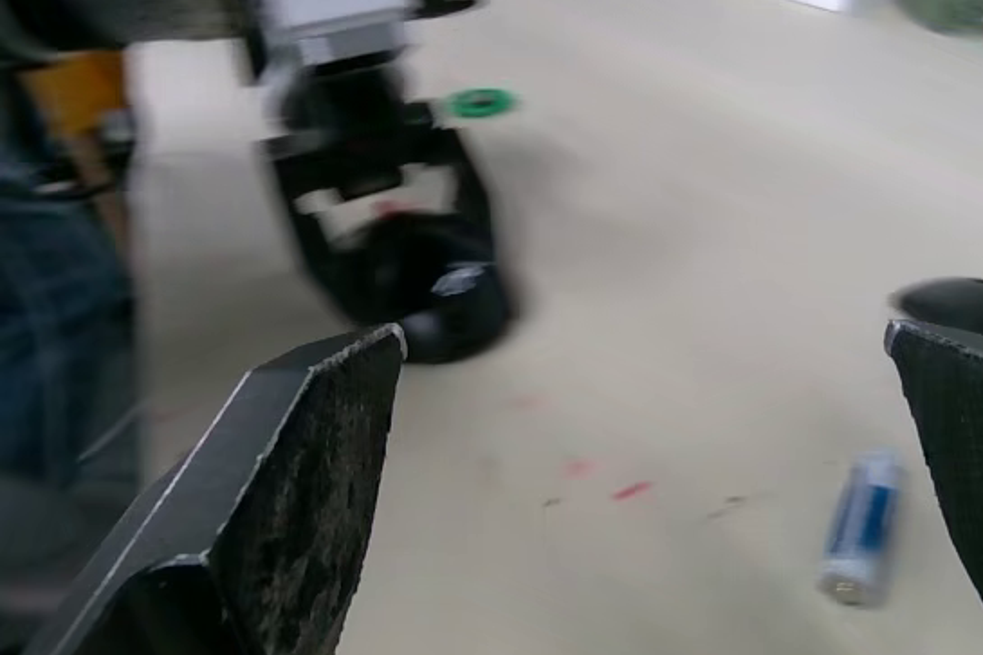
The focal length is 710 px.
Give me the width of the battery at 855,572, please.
0.6 inches.
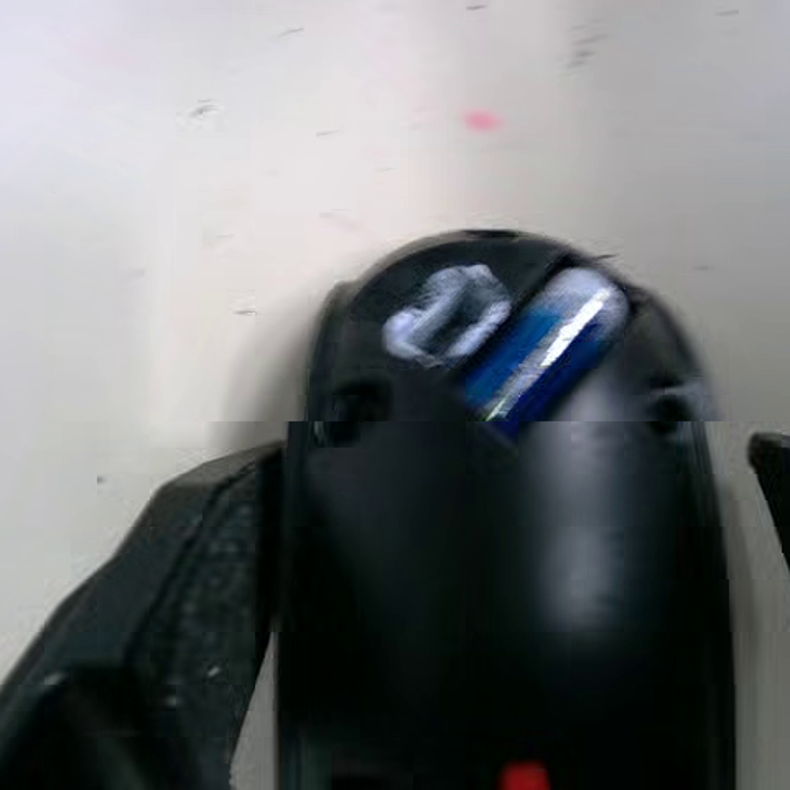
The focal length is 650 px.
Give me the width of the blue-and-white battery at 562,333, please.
0.5 inches.
